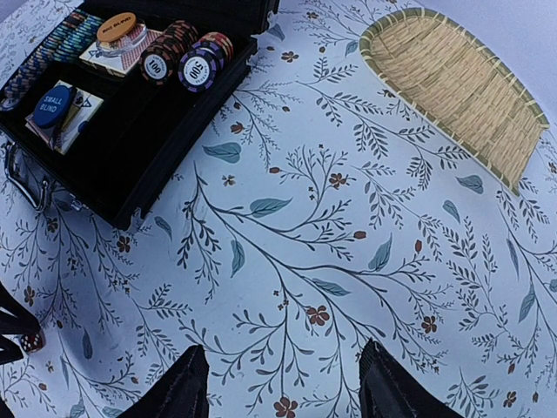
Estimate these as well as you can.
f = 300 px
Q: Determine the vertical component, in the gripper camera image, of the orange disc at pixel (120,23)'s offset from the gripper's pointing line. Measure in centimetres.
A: Move 16.3 cm up.
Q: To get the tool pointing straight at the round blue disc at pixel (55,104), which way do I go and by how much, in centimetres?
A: Jog 21.9 cm to the left and 8.4 cm up.
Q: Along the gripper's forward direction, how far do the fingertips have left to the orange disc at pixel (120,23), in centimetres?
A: Close to 25.2 cm.
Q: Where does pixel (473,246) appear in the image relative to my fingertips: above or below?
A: In the image, pixel (473,246) is above the fingertips.
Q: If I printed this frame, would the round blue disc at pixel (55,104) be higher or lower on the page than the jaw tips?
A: The round blue disc at pixel (55,104) is higher in the frame.
